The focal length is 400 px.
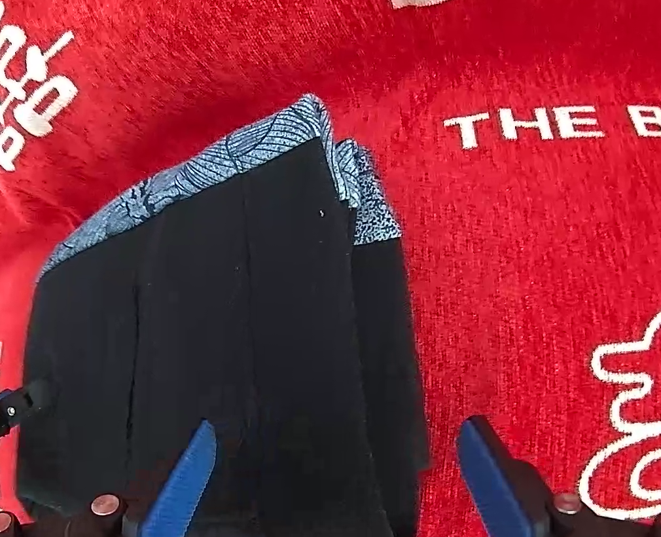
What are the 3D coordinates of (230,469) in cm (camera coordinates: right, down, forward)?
(-3.8, 7.3, 13.3)

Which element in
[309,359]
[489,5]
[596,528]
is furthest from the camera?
[489,5]

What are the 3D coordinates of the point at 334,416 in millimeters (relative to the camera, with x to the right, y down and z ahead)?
(1, 49, 127)

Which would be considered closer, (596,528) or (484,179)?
(596,528)

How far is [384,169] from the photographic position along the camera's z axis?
0.227 meters

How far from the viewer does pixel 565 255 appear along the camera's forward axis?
17.1cm

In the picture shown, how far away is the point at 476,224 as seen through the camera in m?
0.195

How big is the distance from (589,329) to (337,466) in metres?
0.126

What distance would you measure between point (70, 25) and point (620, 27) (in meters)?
0.331

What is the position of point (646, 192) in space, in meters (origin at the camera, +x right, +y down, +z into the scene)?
(0.165, -0.046, 0.162)

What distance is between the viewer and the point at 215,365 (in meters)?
0.156

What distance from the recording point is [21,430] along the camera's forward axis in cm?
21.0

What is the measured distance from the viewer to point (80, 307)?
0.215 metres

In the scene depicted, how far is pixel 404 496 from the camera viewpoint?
12.0cm

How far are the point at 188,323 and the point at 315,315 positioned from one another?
6.4 cm

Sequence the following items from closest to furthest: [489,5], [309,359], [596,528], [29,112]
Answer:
[596,528] < [309,359] < [489,5] < [29,112]

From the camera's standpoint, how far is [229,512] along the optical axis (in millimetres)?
123

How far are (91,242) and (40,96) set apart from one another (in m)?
0.123

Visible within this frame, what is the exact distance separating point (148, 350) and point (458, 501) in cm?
16.1

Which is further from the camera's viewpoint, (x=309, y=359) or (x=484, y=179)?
(x=484, y=179)

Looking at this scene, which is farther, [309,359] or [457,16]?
[457,16]

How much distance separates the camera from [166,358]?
0.170 m

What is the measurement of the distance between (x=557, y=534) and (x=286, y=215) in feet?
0.469
